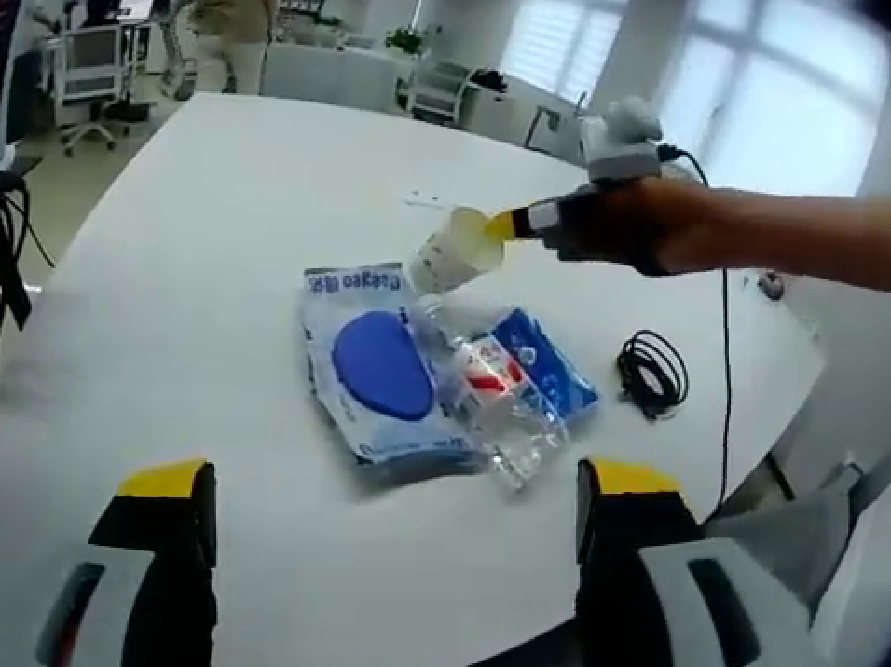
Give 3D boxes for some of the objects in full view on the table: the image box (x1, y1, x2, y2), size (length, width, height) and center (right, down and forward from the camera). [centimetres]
blue white plastic package: [302, 263, 483, 473], [20.5, 10.7, 2.8], [-5.6, 2.2, 31.5] cm

